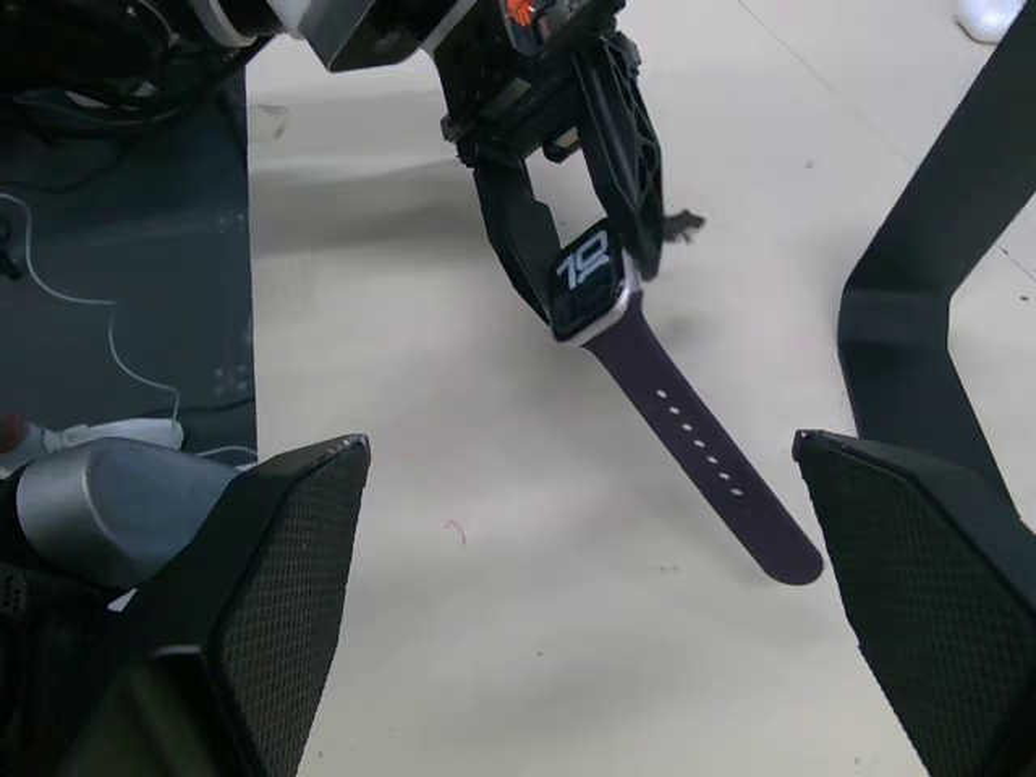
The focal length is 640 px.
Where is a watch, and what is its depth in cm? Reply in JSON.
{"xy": [594, 290], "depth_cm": 18.9}
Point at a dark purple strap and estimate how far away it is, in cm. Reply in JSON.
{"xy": [627, 348], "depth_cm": 18.6}
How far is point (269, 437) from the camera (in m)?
0.273
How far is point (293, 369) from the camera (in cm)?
28.3
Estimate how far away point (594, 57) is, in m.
0.185
